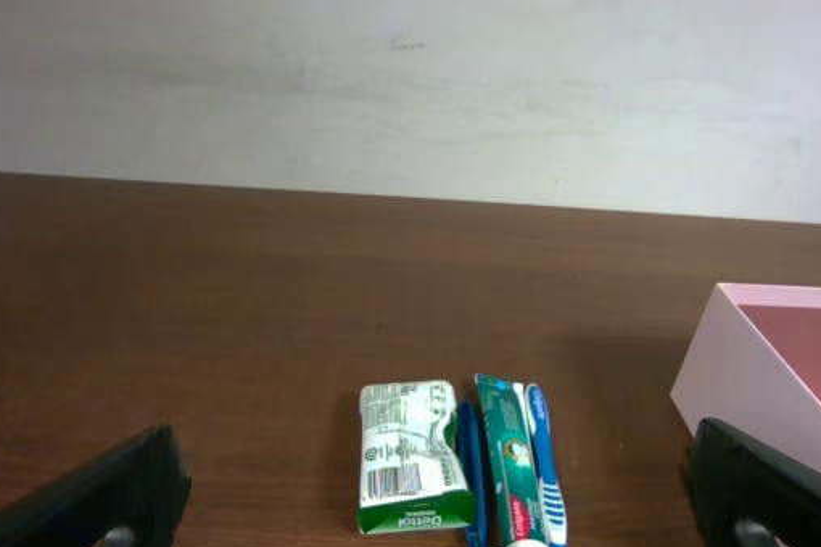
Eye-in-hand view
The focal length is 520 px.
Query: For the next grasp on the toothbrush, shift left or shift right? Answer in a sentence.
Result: To bring the tool in line with the toothbrush, nudge it right.
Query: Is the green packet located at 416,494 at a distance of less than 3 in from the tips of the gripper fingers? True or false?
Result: False.
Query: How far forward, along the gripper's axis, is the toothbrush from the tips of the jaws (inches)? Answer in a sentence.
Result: The gripper's remaining advance to be level with the toothbrush is 4.1 in.
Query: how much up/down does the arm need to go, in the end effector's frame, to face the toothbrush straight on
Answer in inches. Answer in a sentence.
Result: In the tool frame, the up-or-down offset from the tool line to the toothbrush is 6.0 in down.
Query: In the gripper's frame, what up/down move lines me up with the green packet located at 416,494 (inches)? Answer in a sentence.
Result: The up/down offset of the green packet located at 416,494 from the tool axis, in the tool frame, is 5.1 in down.
